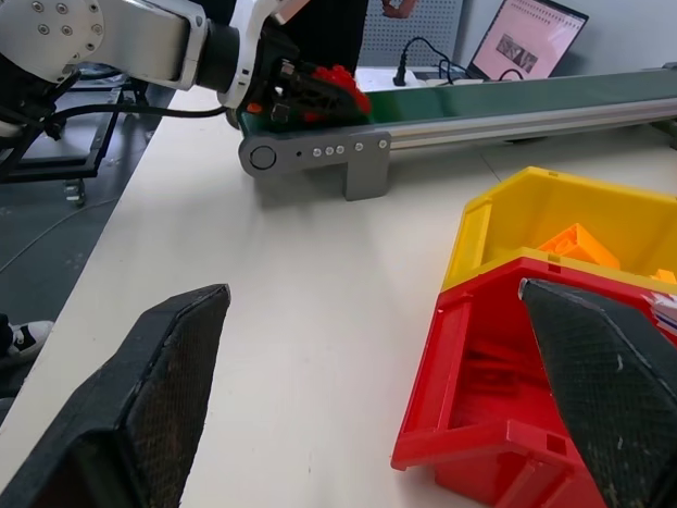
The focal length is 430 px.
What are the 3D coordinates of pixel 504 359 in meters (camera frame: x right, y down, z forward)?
(0.104, 0.066, 0.268)

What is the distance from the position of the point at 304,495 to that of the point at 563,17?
1.189 meters

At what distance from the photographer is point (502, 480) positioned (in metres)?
0.182

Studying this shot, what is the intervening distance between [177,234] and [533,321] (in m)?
0.329

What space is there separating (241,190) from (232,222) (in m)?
0.053

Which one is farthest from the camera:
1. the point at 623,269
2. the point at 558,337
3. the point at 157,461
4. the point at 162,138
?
the point at 162,138

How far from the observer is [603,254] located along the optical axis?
0.318 meters

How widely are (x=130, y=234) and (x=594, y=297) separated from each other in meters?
0.366

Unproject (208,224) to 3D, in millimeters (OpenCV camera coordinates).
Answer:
(-116, -26, 382)

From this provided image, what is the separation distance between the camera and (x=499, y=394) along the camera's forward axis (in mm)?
255

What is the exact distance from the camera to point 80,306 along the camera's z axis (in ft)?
0.995

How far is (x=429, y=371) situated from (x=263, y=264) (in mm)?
168

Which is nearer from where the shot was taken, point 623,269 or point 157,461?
point 157,461

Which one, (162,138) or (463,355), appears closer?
(463,355)

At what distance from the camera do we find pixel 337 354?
27.8 centimetres

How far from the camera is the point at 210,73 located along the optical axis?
0.329m

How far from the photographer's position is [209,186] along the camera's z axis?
0.429 m

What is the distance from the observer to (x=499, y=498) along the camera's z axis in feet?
0.652

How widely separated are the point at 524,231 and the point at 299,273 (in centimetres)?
18.3

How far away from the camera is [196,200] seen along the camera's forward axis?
41.0 centimetres

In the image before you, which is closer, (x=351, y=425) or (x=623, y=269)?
(x=351, y=425)

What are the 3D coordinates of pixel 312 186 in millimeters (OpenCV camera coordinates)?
(-27, -68, 438)

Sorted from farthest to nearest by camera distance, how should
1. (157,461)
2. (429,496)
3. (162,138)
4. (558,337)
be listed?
(162,138) → (429,496) → (558,337) → (157,461)
